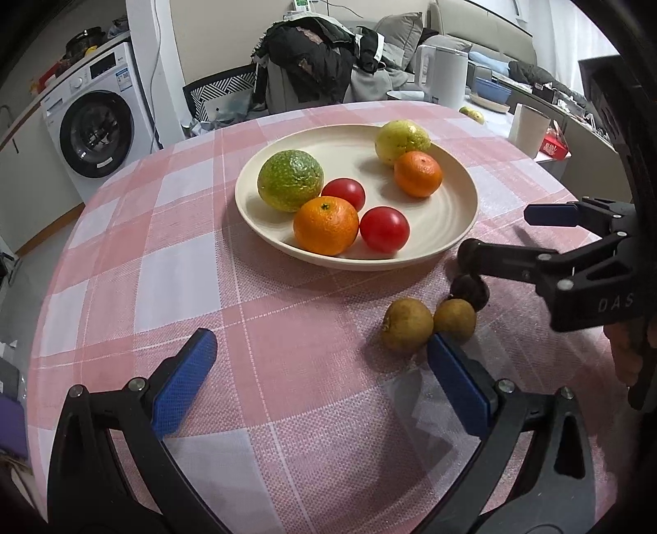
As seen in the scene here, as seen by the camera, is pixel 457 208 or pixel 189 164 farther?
pixel 189 164

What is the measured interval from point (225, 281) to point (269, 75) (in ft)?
4.812

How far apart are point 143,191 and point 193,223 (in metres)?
0.166

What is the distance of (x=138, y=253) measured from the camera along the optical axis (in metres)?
0.219

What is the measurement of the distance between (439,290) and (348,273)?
70 millimetres

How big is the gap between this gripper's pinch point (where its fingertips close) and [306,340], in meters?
0.032

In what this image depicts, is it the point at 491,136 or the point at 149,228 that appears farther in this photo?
the point at 491,136

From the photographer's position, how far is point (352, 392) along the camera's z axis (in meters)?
0.132

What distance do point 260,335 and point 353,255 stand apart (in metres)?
0.090

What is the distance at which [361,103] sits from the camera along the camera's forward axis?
47.0 centimetres

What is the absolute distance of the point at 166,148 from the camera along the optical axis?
1.342 ft

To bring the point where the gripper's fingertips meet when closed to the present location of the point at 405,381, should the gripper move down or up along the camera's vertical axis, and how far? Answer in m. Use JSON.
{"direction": "down", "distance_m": 0.039}

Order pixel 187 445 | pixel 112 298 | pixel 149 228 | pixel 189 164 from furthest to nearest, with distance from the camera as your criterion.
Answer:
pixel 189 164
pixel 149 228
pixel 112 298
pixel 187 445

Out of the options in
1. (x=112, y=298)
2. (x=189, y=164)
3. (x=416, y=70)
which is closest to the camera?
(x=112, y=298)

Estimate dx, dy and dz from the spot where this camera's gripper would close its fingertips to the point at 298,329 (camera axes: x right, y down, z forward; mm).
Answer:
(-15, 12, 30)

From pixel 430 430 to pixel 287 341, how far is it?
0.107 metres

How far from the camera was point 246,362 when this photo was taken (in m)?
0.147

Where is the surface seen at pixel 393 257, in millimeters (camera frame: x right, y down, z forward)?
(54, 0, 188)

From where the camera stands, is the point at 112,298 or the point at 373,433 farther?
the point at 112,298

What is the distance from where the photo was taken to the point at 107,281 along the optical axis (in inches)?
7.68

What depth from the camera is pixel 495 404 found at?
0.057m

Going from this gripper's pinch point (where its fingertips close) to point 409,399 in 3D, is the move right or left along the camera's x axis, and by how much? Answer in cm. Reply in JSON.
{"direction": "right", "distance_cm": 5.2}

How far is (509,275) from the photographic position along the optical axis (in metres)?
0.128

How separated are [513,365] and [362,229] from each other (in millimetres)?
151

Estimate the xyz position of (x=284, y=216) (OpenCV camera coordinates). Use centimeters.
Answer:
(-3.3, -3.8, 22.2)

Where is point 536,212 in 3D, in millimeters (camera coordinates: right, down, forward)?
(221, -47, 187)

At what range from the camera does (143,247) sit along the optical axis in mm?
224
